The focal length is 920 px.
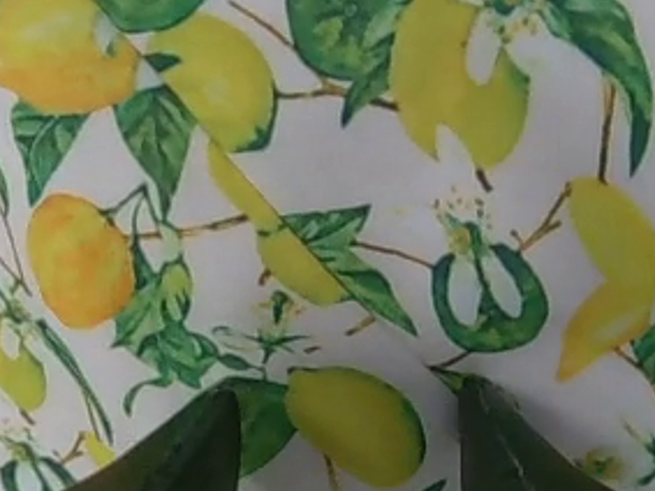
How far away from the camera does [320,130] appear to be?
13.4cm

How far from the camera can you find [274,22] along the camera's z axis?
0.428 feet

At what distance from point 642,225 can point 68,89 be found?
0.290ft

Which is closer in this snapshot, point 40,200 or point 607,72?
point 607,72

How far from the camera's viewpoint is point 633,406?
133 millimetres

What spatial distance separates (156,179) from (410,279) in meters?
0.04

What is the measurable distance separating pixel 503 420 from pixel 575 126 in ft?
0.13

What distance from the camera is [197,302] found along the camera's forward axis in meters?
0.15

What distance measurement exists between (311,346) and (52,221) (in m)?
0.05

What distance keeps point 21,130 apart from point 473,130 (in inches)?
2.87

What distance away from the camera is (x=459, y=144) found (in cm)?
12.9

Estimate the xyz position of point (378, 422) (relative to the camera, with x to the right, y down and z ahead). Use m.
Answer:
(0.008, 0.028, 0.146)

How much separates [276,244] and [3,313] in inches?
2.24

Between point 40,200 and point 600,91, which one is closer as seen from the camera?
point 600,91

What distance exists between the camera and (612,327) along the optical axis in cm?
13.0

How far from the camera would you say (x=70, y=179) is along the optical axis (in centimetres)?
15.0

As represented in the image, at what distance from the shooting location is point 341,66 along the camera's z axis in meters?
0.13

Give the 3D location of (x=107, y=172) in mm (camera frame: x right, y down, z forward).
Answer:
(-34, -11, 146)

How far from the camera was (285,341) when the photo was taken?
5.73 inches

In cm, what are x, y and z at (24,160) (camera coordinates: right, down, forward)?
(-4.9, -1.4, 15.2)
